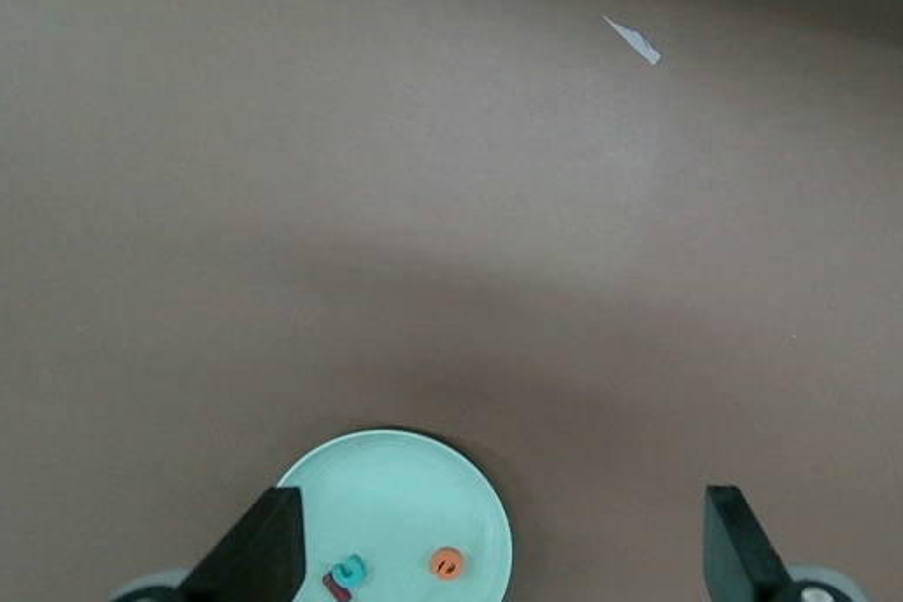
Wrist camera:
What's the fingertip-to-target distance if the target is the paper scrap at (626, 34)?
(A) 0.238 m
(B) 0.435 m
(B) 0.435 m
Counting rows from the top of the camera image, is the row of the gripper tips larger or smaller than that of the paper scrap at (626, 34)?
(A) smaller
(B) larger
(B) larger
